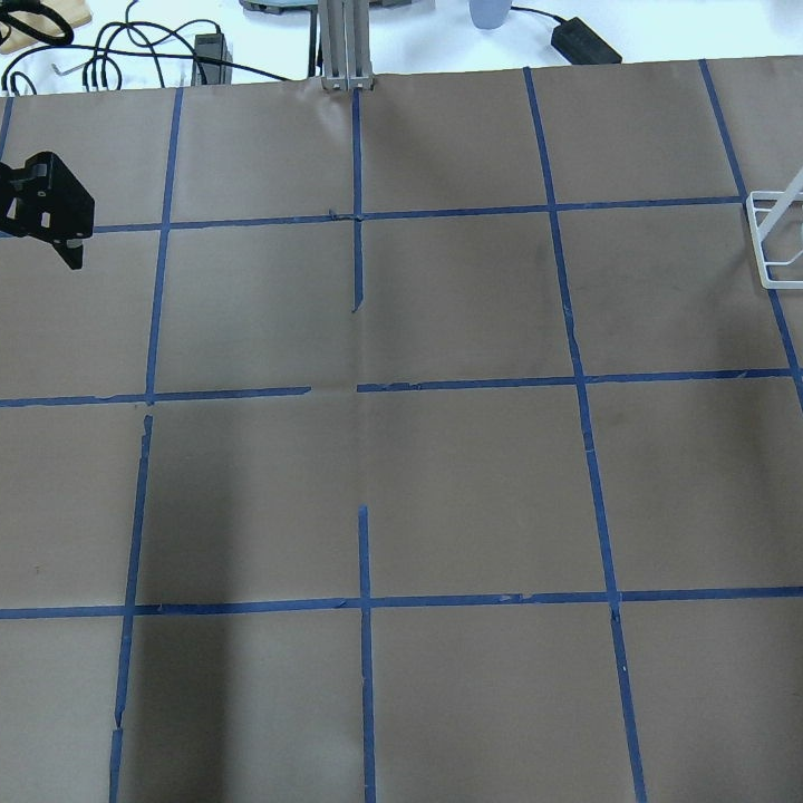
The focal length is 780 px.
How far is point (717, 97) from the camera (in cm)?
103.3
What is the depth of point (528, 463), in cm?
83.5
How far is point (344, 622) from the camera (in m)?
0.777
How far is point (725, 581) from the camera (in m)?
0.775
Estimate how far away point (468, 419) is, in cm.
86.1
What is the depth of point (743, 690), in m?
0.738
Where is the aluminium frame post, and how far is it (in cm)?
(346, 30), 97.7 cm
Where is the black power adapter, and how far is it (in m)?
(573, 39), 1.164 m
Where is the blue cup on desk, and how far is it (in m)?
(489, 15), 1.191 m
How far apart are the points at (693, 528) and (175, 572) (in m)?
0.535
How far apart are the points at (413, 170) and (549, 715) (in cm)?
66.3
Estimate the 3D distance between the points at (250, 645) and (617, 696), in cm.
35.6
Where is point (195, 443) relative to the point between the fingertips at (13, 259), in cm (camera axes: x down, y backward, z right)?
15.0, -30.4, 7.4
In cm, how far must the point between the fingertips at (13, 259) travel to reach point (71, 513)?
35.8
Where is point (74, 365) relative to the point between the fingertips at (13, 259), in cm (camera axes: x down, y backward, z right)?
6.1, -35.0, -7.8
